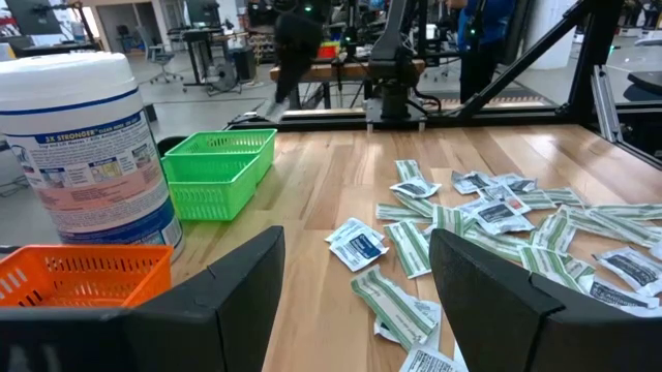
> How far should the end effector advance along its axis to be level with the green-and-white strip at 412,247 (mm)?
Looks like 225 millimeters.
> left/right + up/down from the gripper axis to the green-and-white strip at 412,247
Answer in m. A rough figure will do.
The gripper should go 0.07 meters right and 0.13 meters down.
